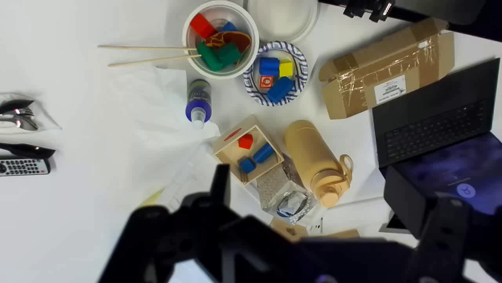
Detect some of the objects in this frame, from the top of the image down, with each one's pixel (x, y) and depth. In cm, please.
1. white bowl: [217, 12], 61.2 cm
2. blue block: [229, 26], 61.1 cm
3. green block: [229, 54], 57.1 cm
4. brown cardboard box: [410, 59], 66.3 cm
5. green block: [214, 64], 60.7 cm
6. blue block: [268, 66], 64.5 cm
7. yellow block: [286, 66], 65.4 cm
8. blue striped paper plate: [251, 76], 67.1 cm
9. blue block: [284, 85], 67.4 cm
10. black laptop: [457, 107], 78.9 cm
11. purple glue bottle: [198, 111], 54.7 cm
12. small wooden box: [226, 149], 77.1 cm
13. blue block: [266, 150], 76.9 cm
14. blue block: [247, 165], 78.8 cm
15. remote control: [9, 166], 71.2 cm
16. tan water bottle: [320, 172], 58.8 cm

